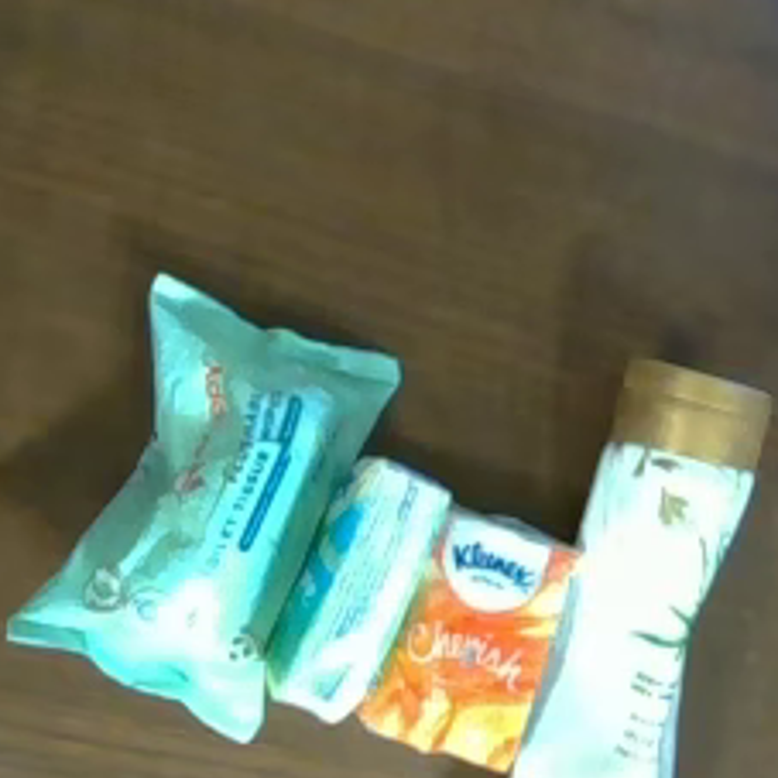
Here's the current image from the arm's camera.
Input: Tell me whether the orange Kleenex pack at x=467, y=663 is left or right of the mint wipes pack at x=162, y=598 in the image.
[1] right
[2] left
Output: 1
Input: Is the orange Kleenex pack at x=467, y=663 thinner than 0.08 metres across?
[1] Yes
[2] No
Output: 1
